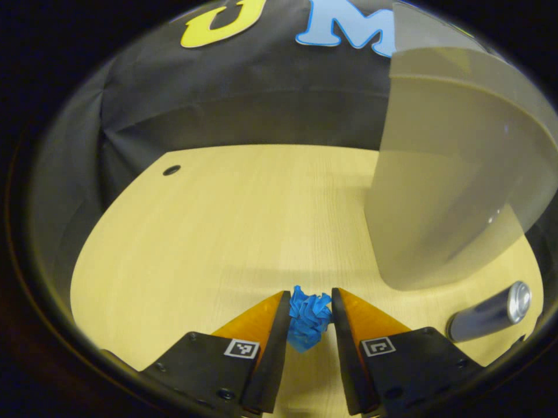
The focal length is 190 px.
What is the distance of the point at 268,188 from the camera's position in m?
0.367

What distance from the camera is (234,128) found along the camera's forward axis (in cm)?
50.0

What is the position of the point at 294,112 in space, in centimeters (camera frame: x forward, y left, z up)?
(43.9, -3.1, 29.6)

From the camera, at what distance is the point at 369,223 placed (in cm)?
26.3

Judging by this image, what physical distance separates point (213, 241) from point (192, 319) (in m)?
0.139

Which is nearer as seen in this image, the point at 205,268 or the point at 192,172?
the point at 205,268

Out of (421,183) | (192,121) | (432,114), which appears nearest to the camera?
(432,114)

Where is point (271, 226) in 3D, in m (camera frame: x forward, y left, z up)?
(0.290, 0.013, -0.031)

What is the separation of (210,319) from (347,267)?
197mm

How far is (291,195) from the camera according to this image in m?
0.347

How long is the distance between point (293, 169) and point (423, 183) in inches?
12.63

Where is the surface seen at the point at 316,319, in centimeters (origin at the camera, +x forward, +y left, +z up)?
(11.2, -2.4, -9.2)

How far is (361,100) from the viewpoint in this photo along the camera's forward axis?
36.8 centimetres

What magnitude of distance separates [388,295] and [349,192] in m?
0.228

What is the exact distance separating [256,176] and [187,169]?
0.217m

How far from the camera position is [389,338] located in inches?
2.05

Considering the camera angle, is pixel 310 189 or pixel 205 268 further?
pixel 310 189

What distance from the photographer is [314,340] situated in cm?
10.3

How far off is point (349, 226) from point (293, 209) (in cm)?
10.0

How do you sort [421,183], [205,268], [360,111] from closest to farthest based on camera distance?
[421,183] → [205,268] → [360,111]

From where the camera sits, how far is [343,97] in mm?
378

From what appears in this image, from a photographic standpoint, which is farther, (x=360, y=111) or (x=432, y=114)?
(x=360, y=111)

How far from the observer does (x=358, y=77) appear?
1.055ft
